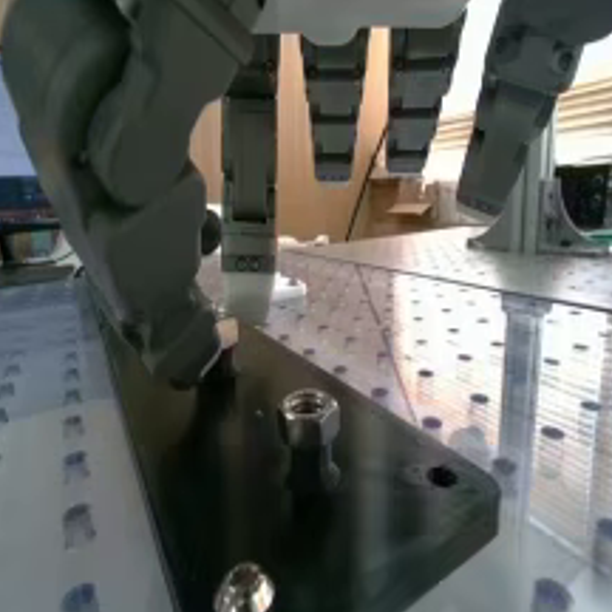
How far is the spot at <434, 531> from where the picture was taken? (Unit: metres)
Approximately 0.075 metres.

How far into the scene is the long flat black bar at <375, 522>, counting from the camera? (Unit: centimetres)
Close to 7.8 centimetres.

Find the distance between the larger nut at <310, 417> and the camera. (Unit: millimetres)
83 millimetres from the camera.

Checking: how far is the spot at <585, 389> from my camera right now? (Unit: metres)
Roughly 0.137 metres from the viewpoint.

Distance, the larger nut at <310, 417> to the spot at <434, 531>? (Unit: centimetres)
That's roughly 3.0 centimetres.

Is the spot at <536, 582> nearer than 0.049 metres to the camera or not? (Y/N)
N

